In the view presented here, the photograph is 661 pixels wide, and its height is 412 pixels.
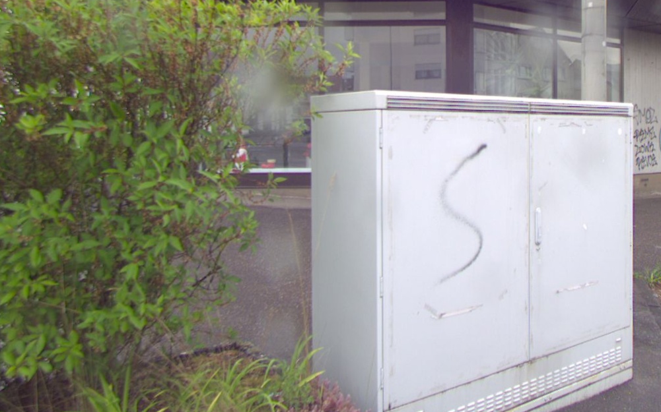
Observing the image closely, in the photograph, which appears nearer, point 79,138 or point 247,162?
point 79,138

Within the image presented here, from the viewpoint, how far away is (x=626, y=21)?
1190 cm

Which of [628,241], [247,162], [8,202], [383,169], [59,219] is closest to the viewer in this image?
[8,202]

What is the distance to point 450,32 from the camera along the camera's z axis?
999 centimetres

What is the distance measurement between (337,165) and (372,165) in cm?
24

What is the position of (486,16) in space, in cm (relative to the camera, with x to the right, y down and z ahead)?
(311, -366, 1256)

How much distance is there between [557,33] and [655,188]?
3892 mm

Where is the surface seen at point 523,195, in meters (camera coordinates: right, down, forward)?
(0.90, -0.04, 2.98)

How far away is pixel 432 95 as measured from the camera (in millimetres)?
2741

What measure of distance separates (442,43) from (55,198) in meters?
8.57

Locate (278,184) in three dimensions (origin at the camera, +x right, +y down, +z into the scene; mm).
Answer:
(-218, -95, 3021)

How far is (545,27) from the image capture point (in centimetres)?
1133

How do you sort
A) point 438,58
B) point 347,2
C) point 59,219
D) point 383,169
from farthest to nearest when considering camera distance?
1. point 347,2
2. point 438,58
3. point 59,219
4. point 383,169

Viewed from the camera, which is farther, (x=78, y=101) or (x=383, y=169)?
(x=383, y=169)

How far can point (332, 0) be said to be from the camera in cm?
1084

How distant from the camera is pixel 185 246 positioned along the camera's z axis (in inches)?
292

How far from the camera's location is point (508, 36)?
10694 millimetres

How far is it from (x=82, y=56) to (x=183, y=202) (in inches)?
27.6

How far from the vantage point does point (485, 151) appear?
284cm

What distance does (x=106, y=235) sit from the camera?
781 centimetres

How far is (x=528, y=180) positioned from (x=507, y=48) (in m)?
8.55

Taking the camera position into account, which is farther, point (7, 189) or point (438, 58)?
point (438, 58)

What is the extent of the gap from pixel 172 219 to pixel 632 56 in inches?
371
